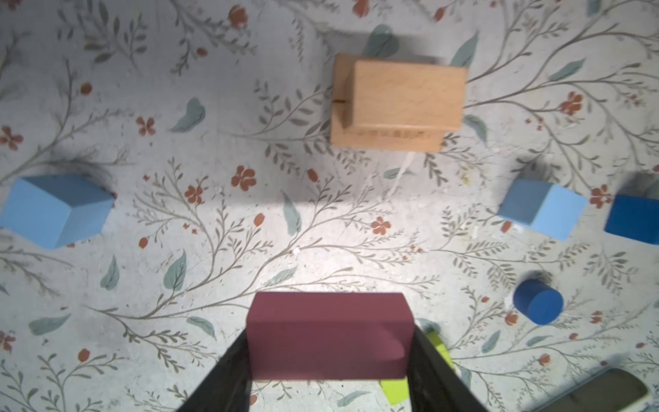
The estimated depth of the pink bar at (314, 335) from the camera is 8.0 centimetres.
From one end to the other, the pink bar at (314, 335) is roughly 5.8 centimetres.
